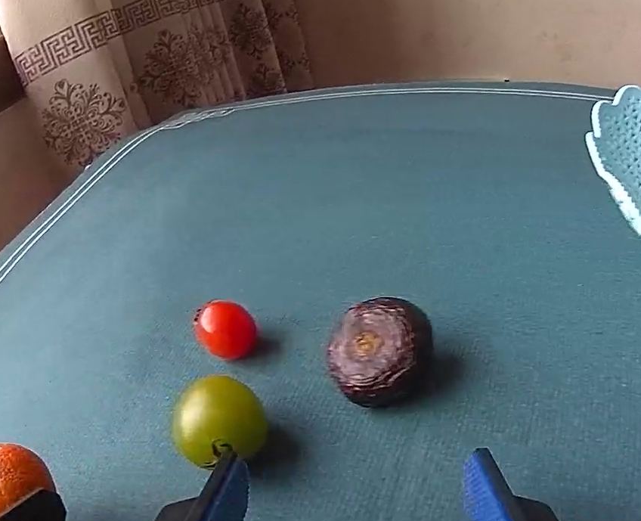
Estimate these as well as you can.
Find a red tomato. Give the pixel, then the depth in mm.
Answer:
(225, 330), 196 mm
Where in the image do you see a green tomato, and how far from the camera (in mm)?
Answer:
(218, 421), 148 mm
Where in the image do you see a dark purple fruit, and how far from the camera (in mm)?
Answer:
(379, 351), 163 mm
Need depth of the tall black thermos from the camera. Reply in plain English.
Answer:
I can't tell, because I don't see any tall black thermos.
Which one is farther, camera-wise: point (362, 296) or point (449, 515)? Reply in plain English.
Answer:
In terms of distance to the camera, between point (362, 296) and point (449, 515) the larger belongs to point (362, 296).
